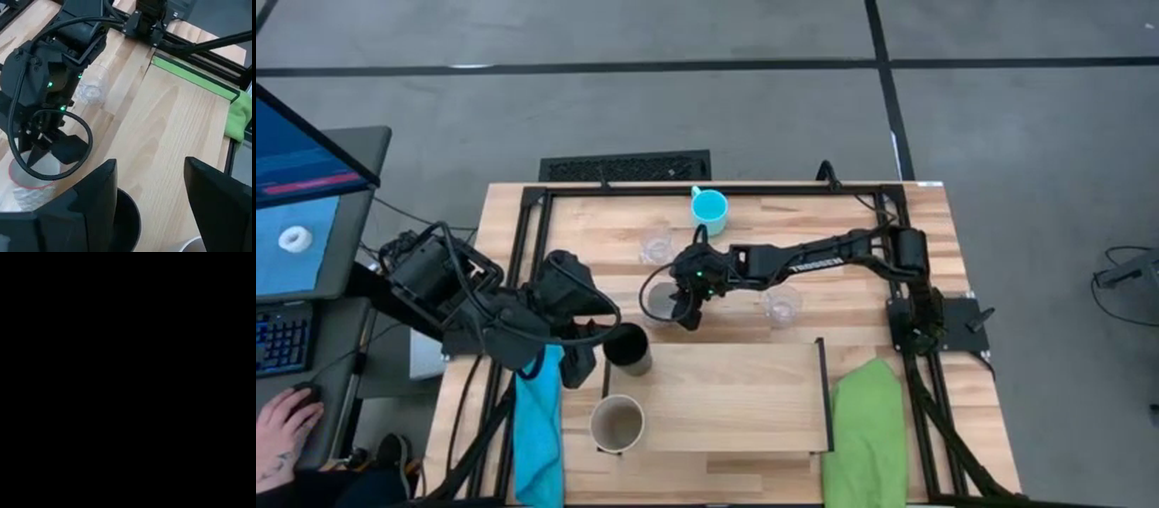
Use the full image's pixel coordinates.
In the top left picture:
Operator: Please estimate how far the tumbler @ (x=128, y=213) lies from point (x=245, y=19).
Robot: 2.730 m
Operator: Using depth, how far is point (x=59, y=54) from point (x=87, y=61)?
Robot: 0.046 m
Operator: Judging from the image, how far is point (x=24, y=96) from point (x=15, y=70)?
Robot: 0.032 m
